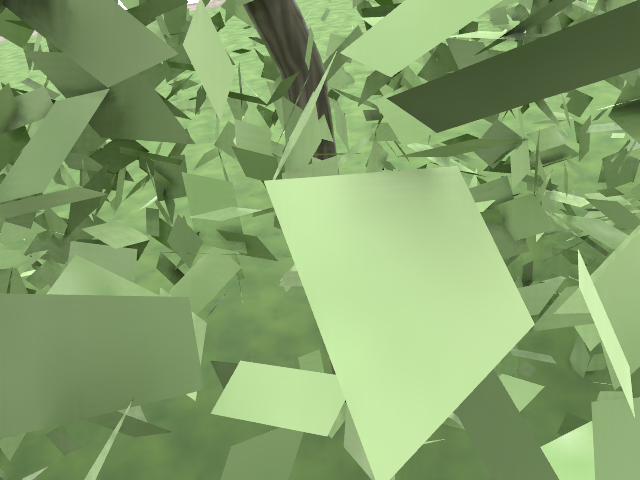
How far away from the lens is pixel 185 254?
1432mm

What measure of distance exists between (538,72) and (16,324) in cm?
35.6

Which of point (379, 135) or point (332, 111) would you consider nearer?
point (379, 135)

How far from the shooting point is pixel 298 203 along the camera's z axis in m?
0.24

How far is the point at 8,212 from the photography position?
2.613ft

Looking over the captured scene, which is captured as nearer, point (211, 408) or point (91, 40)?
point (91, 40)

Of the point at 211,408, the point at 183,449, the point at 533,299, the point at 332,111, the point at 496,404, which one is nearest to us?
the point at 496,404

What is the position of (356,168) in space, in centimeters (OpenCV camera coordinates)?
(32.8, -64.3, 498.9)

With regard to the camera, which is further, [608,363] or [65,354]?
[608,363]

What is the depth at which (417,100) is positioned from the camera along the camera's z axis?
0.893 ft

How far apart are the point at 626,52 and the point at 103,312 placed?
15.65 inches

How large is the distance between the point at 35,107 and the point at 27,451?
2.22 metres

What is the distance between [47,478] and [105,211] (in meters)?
2.83

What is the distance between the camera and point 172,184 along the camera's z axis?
217.0 cm

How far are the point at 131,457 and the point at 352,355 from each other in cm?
265.2

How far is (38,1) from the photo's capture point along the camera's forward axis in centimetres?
74.8

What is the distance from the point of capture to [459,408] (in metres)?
0.60

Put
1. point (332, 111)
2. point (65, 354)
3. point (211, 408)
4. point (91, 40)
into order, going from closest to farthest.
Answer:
point (65, 354) < point (91, 40) < point (211, 408) < point (332, 111)

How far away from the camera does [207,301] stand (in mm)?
1785

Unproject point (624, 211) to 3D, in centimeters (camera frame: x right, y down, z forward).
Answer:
(79.6, -7.5, 145.1)

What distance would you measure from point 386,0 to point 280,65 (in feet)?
3.85

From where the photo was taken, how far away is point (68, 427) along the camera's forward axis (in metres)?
2.75

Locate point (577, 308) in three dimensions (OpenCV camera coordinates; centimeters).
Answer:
(41.7, 11.1, 89.8)
